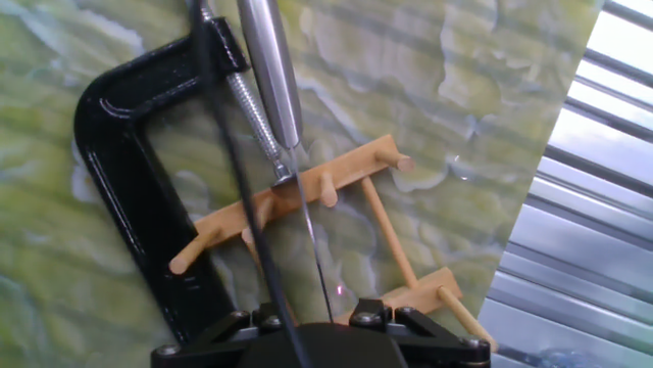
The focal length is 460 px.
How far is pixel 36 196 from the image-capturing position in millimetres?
341

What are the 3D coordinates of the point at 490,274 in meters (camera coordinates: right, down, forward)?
(0.127, 0.074, 0.364)

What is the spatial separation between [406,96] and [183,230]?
193 mm

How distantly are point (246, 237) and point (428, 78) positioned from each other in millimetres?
181

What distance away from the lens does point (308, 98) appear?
1.137ft

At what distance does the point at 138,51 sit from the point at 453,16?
0.770 feet

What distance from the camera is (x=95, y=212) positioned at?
0.344 metres

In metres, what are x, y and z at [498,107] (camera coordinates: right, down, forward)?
(0.130, -0.055, 0.355)

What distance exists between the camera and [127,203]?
331 millimetres

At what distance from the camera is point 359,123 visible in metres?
0.350

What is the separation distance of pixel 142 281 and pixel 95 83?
148 millimetres

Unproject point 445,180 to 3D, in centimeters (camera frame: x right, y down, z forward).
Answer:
(9.0, 0.1, 35.7)

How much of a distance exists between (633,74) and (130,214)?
39.6 cm

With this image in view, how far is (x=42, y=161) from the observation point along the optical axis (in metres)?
0.339

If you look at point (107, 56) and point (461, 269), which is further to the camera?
point (461, 269)

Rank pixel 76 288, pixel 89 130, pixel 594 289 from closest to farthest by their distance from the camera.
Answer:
pixel 89 130
pixel 76 288
pixel 594 289

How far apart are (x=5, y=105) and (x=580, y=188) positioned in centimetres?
43.8

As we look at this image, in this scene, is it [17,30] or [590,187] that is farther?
[590,187]

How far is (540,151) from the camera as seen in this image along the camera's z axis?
0.360 metres

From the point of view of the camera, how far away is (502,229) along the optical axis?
36.2 cm

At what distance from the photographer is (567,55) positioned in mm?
356

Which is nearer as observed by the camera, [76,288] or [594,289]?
[76,288]

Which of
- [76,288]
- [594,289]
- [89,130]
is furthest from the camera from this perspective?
[594,289]
